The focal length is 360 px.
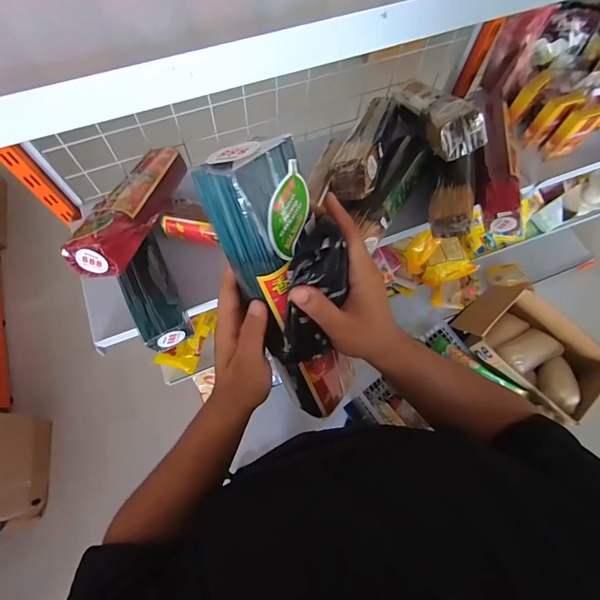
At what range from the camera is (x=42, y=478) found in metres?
1.209

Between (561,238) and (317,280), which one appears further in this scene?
(561,238)

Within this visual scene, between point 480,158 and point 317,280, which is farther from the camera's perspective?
point 480,158

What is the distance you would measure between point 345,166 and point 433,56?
387mm

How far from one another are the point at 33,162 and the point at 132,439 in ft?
4.294

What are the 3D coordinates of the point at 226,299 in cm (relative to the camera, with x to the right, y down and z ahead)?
(-6.4, -0.1, 31.1)

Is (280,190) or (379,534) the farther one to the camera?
(379,534)

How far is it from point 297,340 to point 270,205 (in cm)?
11.1

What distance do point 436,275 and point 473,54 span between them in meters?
0.498

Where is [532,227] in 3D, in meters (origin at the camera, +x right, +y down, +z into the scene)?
(0.703, -0.221, 1.062)

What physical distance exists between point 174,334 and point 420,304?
1.085 m

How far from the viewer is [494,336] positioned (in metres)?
0.987

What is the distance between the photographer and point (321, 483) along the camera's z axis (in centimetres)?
47.1

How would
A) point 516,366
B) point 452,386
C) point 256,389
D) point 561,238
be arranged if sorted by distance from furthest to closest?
1. point 561,238
2. point 516,366
3. point 452,386
4. point 256,389

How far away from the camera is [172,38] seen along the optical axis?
40.3 cm

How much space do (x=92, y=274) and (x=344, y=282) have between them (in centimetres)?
37.4

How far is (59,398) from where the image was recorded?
193.7 cm

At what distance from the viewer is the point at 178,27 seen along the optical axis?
399 mm

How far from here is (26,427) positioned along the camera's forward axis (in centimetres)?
113.0

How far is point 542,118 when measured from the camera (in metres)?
0.686

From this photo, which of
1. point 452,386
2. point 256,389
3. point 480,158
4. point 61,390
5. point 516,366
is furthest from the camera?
point 61,390

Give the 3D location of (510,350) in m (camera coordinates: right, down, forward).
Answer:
(0.561, 0.135, 0.945)

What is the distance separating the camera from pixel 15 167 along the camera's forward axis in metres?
0.548
